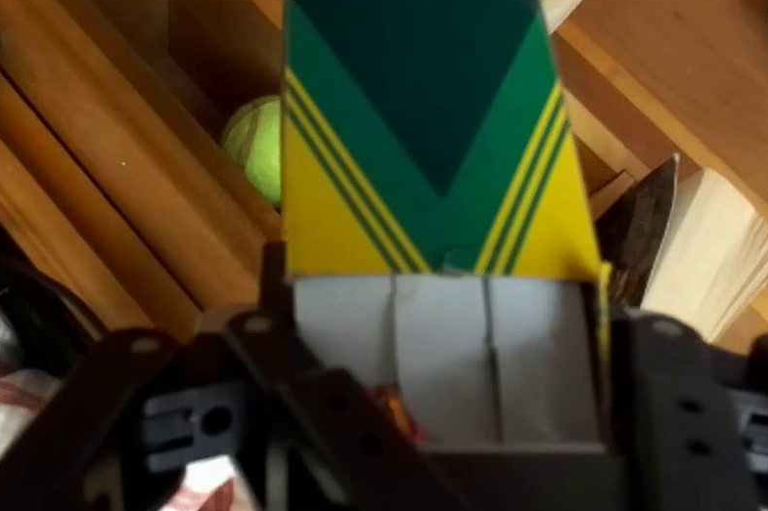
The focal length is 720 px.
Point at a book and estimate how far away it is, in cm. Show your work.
Position in the image: (726, 254)
Endpoints: (667, 228), (749, 303)
Size in the image = √((749 − 667)² + (303 − 228)²) = 111 px
Actual size ≈ 4.7 cm
Distance = focal length × actual size / size in the image = 720 × 4.7 / 111 = 30.5 cm
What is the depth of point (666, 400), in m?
0.095
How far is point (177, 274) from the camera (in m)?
0.296
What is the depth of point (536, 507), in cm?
8.5
